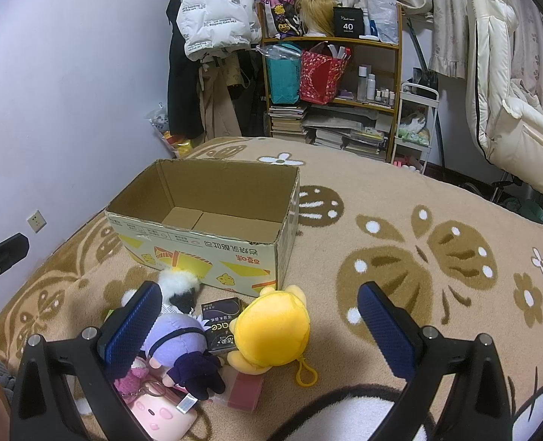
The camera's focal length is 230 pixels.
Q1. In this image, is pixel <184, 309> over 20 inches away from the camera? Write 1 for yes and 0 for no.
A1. 0

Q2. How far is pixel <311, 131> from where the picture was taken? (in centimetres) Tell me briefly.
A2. Along the camera's viewing axis, pixel <311, 131> is 124 centimetres out.

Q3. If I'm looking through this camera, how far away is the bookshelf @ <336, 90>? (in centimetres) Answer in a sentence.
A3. From where the picture was taken, the bookshelf @ <336, 90> is about 97 centimetres away.

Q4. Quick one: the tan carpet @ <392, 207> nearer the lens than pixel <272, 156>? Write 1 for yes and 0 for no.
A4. 1

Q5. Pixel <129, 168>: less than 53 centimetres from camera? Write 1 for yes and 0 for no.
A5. 0

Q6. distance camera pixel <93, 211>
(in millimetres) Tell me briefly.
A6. Measured from the camera, pixel <93, 211> is 1020 millimetres away.

